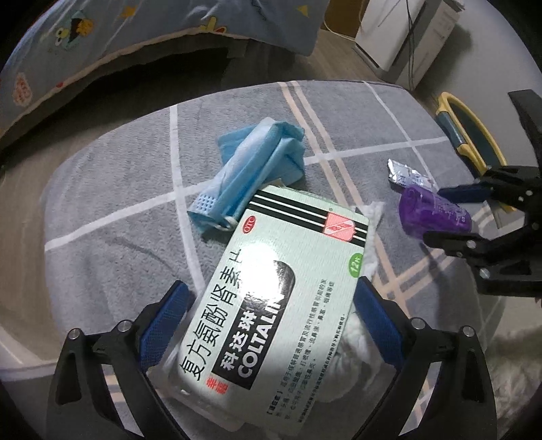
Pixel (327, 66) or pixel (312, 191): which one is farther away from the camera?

Pixel (327, 66)

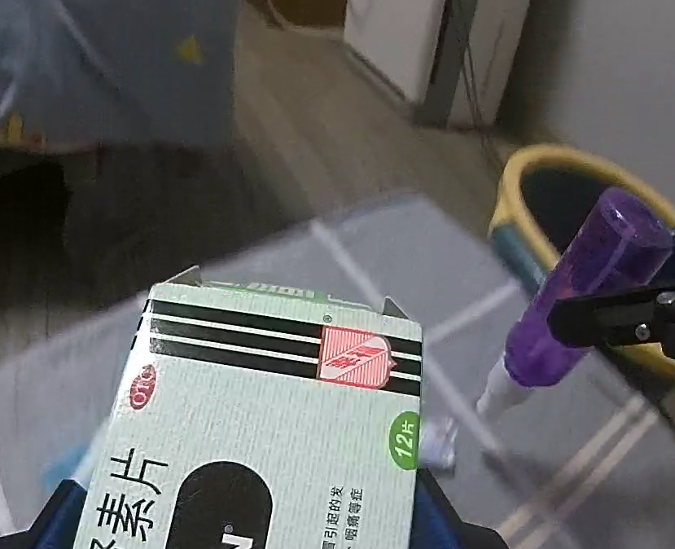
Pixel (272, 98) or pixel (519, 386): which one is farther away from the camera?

Pixel (272, 98)

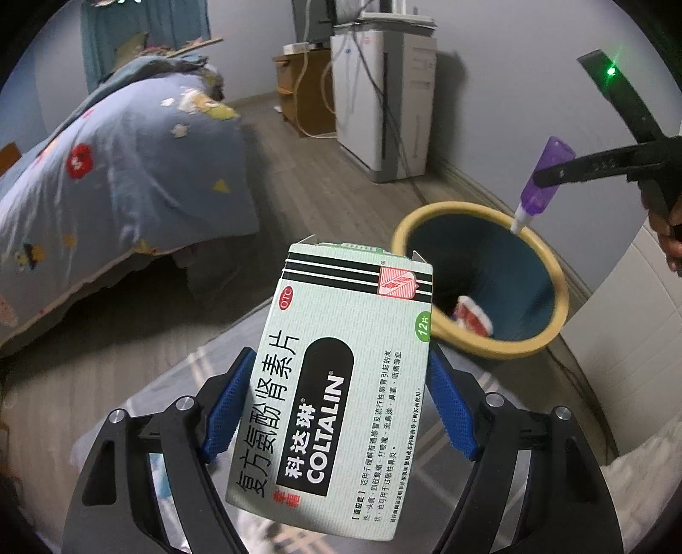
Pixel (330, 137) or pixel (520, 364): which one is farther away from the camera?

Pixel (330, 137)

